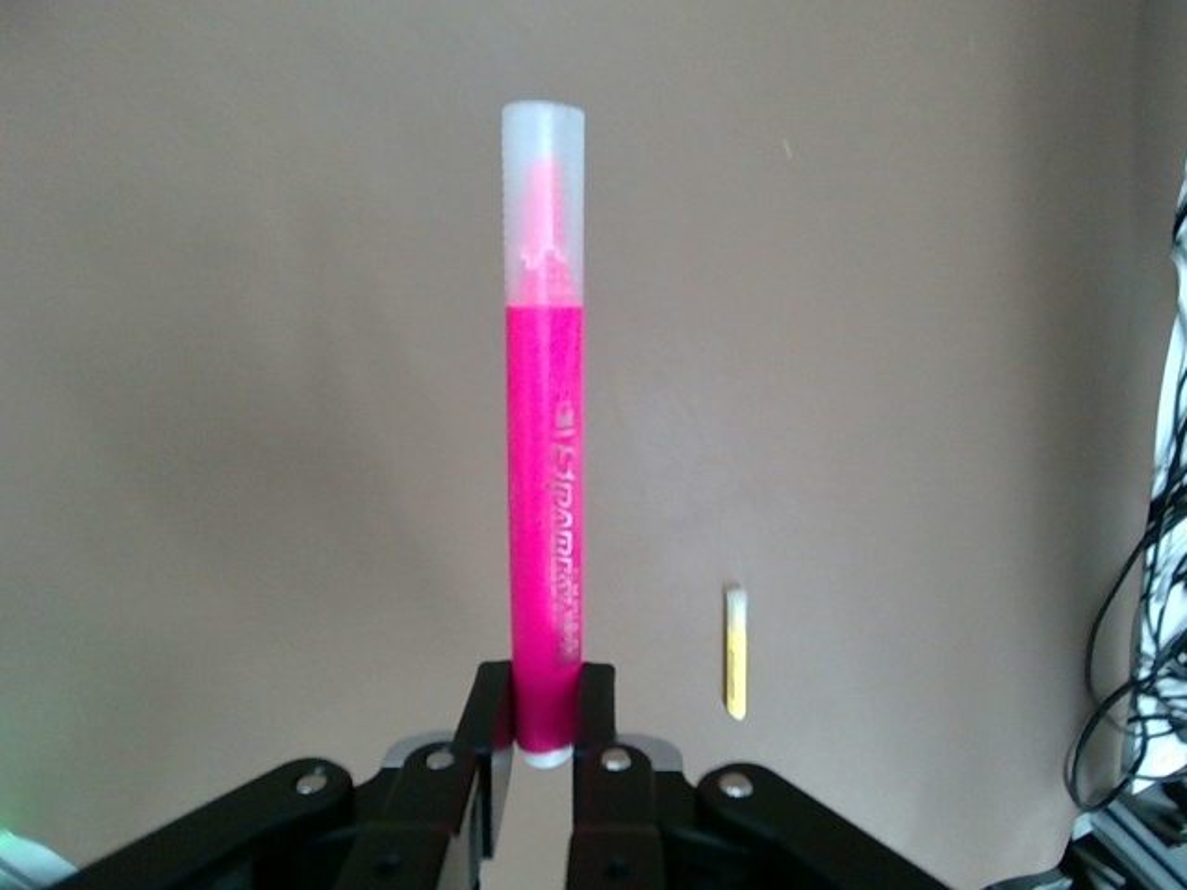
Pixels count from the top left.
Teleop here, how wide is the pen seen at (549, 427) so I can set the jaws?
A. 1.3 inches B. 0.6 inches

B.

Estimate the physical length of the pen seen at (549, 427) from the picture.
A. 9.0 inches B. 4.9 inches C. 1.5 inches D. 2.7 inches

B.

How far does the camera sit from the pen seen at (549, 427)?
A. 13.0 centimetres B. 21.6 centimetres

A.

